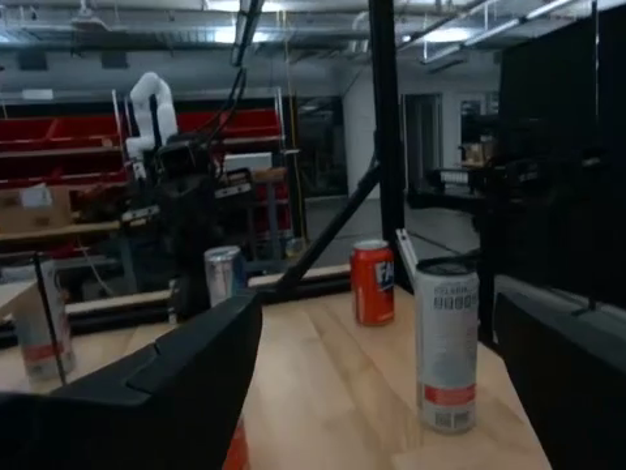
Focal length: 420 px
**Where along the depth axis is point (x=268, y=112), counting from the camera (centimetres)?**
395.1 cm

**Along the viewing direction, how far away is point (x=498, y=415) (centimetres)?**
40.3 cm

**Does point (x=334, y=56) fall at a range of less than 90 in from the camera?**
no

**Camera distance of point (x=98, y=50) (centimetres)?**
429.5 cm

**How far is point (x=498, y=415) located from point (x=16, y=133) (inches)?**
159.9 in

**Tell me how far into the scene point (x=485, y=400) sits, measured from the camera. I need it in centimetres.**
43.2 cm

